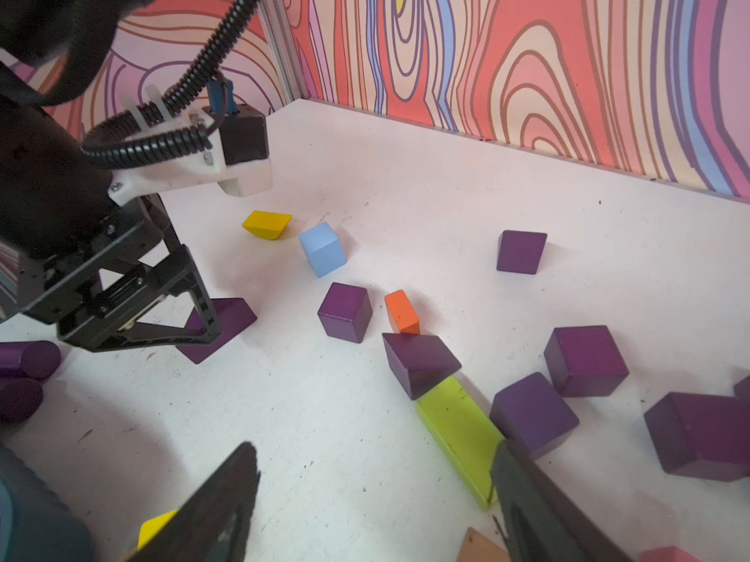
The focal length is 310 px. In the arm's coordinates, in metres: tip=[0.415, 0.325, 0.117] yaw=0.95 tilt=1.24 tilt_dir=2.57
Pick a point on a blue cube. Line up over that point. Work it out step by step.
Blue cube: at (318, 240)
Spot straight below the gripper: (401, 526)
Offset right in the image ≈ -0.063 m
Offset up in the image ≈ 0.192 m
Image right, in the arm's axes = (cos(yaw), sin(yaw)) = (cos(0.95), sin(0.95)) = (0.582, 0.813)
Image up, in the arm's axes = (-sin(yaw), cos(yaw)) = (-0.813, 0.582)
Move = offset right · image right + offset up · image up = -0.063 · (0.582, 0.813) + 0.192 · (-0.813, 0.582) = (-0.193, 0.061) m
Goal = tip + move = (0.415, 0.325) + (-0.193, 0.061) = (0.222, 0.386) m
Length of the move = √((-0.193)² + 0.061²) = 0.202 m
Lined up before moving (within 0.02 m)? 0.202 ≥ 0.02, so no
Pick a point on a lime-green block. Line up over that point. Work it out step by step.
Lime-green block: at (468, 436)
Spot straight below the gripper: (401, 526)
Offset right in the image ≈ 0.041 m
Offset up in the image ≈ 0.035 m
Image right, in the arm's axes = (cos(yaw), sin(yaw)) = (cos(0.95), sin(0.95)) = (0.582, 0.813)
Image up, in the arm's axes = (-sin(yaw), cos(yaw)) = (-0.813, 0.582)
Move = offset right · image right + offset up · image up = 0.041 · (0.582, 0.813) + 0.035 · (-0.813, 0.582) = (-0.005, 0.054) m
Goal = tip + move = (0.415, 0.325) + (-0.005, 0.054) = (0.410, 0.379) m
Length of the move = √((-0.005)² + 0.054²) = 0.054 m
Lined up before moving (within 0.02 m)? 0.054 ≥ 0.02, so no
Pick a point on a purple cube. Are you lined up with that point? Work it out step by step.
Purple cube: at (534, 418)
Spot straight below the gripper: (401, 526)
Offset right in the image ≈ 0.073 m
Offset up in the image ≈ 0.037 m
Image right, in the arm's axes = (cos(yaw), sin(yaw)) = (cos(0.95), sin(0.95)) = (0.582, 0.813)
Image up, in the arm's axes = (-sin(yaw), cos(yaw)) = (-0.813, 0.582)
Move = offset right · image right + offset up · image up = 0.073 · (0.582, 0.813) + 0.037 · (-0.813, 0.582) = (0.012, 0.081) m
Goal = tip + move = (0.415, 0.325) + (0.012, 0.081) = (0.427, 0.406) m
Length of the move = √(0.012² + 0.081²) = 0.082 m
Lined up (within 0.02 m)? 0.082 ≥ 0.02, so no
